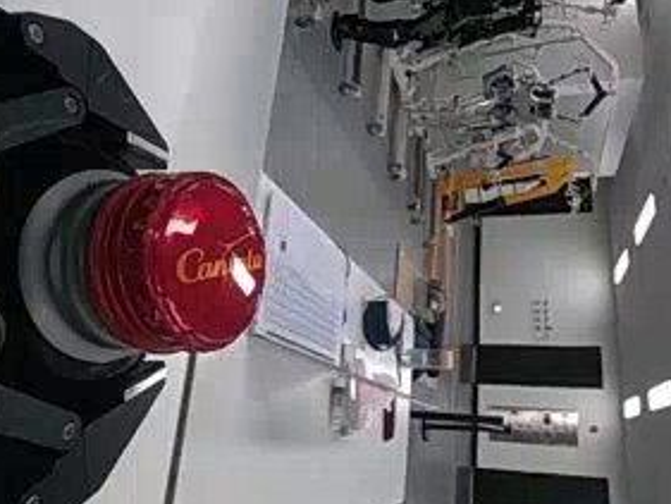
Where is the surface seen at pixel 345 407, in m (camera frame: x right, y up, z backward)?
(0.023, -0.330, -1.096)

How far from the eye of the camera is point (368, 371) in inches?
49.83

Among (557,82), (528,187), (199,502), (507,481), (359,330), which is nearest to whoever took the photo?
(199,502)

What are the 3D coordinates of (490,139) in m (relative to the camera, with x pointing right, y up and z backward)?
(1.352, 0.974, -4.412)

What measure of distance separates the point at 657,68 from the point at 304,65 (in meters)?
4.797

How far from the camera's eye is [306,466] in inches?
37.69

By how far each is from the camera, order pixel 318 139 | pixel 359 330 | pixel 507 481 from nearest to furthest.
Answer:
pixel 359 330
pixel 318 139
pixel 507 481

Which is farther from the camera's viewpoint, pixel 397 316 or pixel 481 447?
pixel 481 447

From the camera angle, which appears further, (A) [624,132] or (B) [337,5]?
(A) [624,132]

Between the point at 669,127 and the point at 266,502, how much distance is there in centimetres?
577.3

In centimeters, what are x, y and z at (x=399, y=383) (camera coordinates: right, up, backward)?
(19.9, -40.0, -155.7)

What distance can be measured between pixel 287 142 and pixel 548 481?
677.3 centimetres

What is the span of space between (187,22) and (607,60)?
12.602 feet

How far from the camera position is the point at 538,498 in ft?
22.956

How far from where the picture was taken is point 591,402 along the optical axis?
7116 mm

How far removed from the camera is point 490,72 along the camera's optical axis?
4.012 metres

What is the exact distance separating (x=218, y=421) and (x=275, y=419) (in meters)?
0.161

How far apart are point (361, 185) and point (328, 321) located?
95.63 inches

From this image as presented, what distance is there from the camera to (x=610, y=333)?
22.903 ft

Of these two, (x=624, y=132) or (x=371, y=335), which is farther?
(x=624, y=132)

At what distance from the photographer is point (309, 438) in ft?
3.210

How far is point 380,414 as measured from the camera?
137.7cm

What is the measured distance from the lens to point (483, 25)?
9.589 ft
